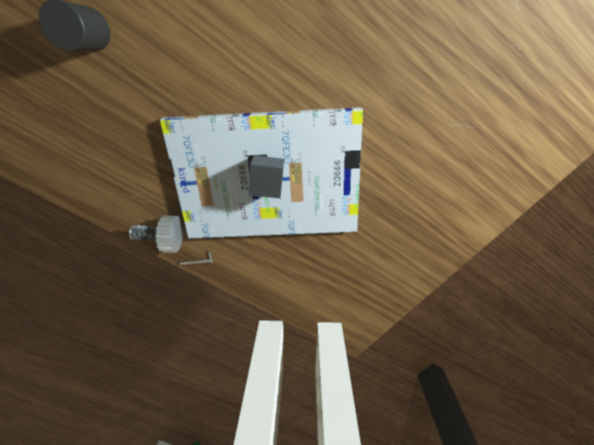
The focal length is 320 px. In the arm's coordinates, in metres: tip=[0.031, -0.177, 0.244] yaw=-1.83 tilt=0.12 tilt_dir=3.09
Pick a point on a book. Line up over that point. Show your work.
Book: at (290, 136)
Going straight down, the gripper lands at: (298, 133)
Offset right in the picture ≈ -0.007 m
Offset up in the picture ≈ -0.003 m
Picture right, in the arm's axes = (cos(yaw), sin(yaw)) = (cos(-1.83), sin(-1.83)) = (-0.256, -0.967)
Picture up, in the arm's axes = (-sin(yaw), cos(yaw)) = (0.967, -0.256)
Move = offset right * picture right + offset up * picture up = -0.007 * (-0.256, -0.967) + (-0.003) * (0.967, -0.256) = (-0.001, 0.008) m
Goal = tip + move = (0.031, -0.177) + (-0.001, 0.008) = (0.030, -0.169) m
Length of the move = sqrt((-0.001)^2 + 0.008^2) = 0.008 m
Lined up before the move (within 0.02 m)? 0.008 < 0.02, so yes
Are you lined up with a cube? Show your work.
Cube: at (265, 176)
Going straight down, the gripper lands at: (298, 133)
Offset right in the picture ≈ -0.028 m
Offset up in the picture ≈ -0.031 m
Picture right, in the arm's axes = (cos(yaw), sin(yaw)) = (cos(-1.83), sin(-1.83)) = (-0.256, -0.967)
Picture up, in the arm's axes = (-sin(yaw), cos(yaw)) = (0.967, -0.256)
Move = offset right * picture right + offset up * picture up = -0.028 * (-0.256, -0.967) + (-0.031) * (0.967, -0.256) = (-0.023, 0.035) m
Goal = tip + move = (0.031, -0.177) + (-0.023, 0.035) = (0.008, -0.142) m
Length of the move = sqrt((-0.023)^2 + 0.035^2) = 0.042 m
Lined up (within 0.02 m)? 0.042 >= 0.02, so no
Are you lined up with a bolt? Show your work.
Bolt: at (162, 234)
Going straight down, the gripper lands at: (298, 133)
Offset right in the picture ≈ -0.130 m
Offset up in the picture ≈ -0.094 m
Picture right, in the arm's axes = (cos(yaw), sin(yaw)) = (cos(-1.83), sin(-1.83)) = (-0.256, -0.967)
Picture up, in the arm's axes = (-sin(yaw), cos(yaw)) = (0.967, -0.256)
Move = offset right * picture right + offset up * picture up = -0.130 * (-0.256, -0.967) + (-0.094) * (0.967, -0.256) = (-0.058, 0.150) m
Goal = tip + move = (0.031, -0.177) + (-0.058, 0.150) = (-0.027, -0.027) m
Length of the move = sqrt((-0.058)^2 + 0.150^2) = 0.161 m
Lined up (within 0.02 m)? 0.161 >= 0.02, so no
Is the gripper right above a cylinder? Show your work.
Cylinder: at (73, 26)
Going straight down, the gripper lands at: (298, 133)
Offset right in the picture ≈ -0.163 m
Offset up in the picture ≈ 0.079 m
Picture right, in the arm's axes = (cos(yaw), sin(yaw)) = (cos(-1.83), sin(-1.83)) = (-0.256, -0.967)
Picture up, in the arm's axes = (-sin(yaw), cos(yaw)) = (0.967, -0.256)
Move = offset right * picture right + offset up * picture up = -0.163 * (-0.256, -0.967) + 0.079 * (0.967, -0.256) = (0.118, 0.137) m
Goal = tip + move = (0.031, -0.177) + (0.118, 0.137) = (0.149, -0.040) m
Length of the move = sqrt(0.118^2 + 0.137^2) = 0.181 m
Lined up (within 0.02 m)? 0.181 >= 0.02, so no
